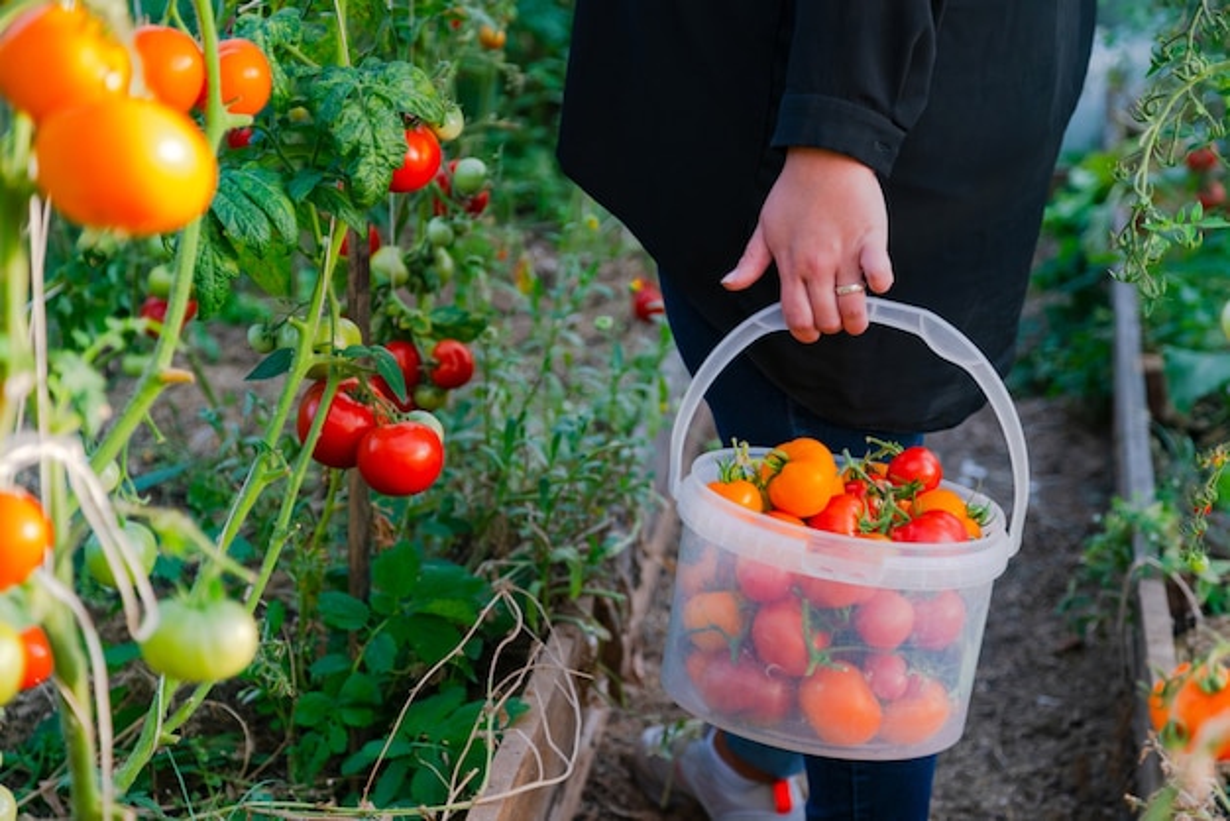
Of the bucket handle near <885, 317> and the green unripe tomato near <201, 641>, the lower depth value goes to the green unripe tomato.
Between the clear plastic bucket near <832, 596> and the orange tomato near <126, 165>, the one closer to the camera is the orange tomato.
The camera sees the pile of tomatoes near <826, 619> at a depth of 1.36 m.
